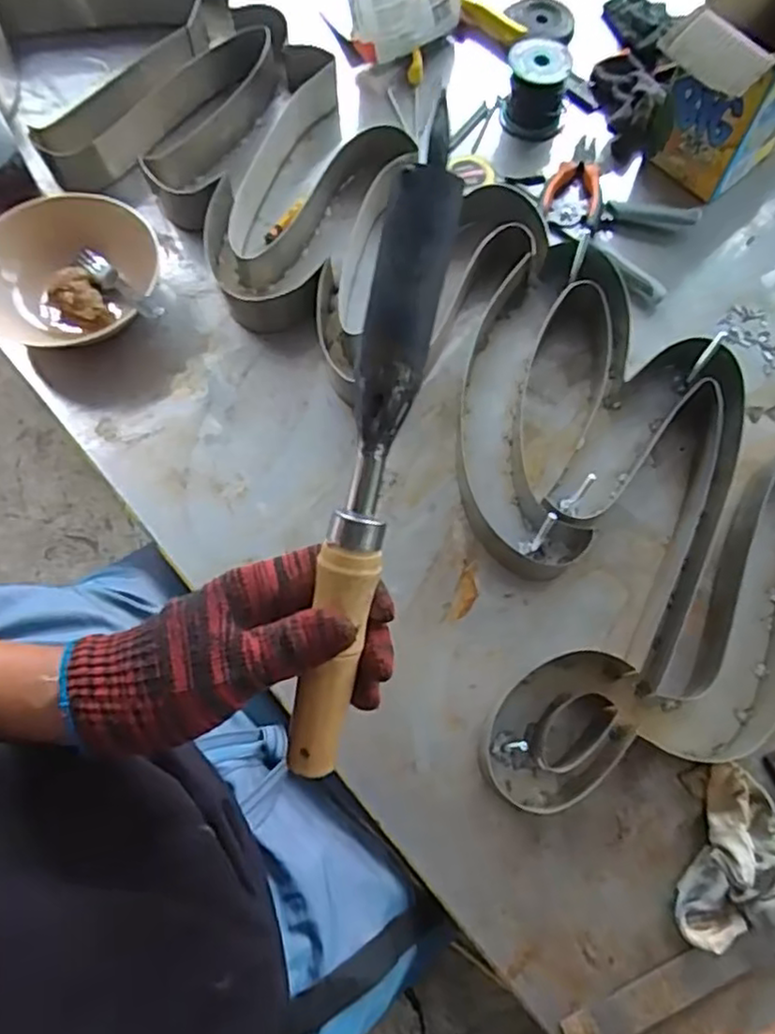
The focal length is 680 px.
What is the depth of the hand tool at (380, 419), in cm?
32.1
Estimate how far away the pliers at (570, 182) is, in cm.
74.2
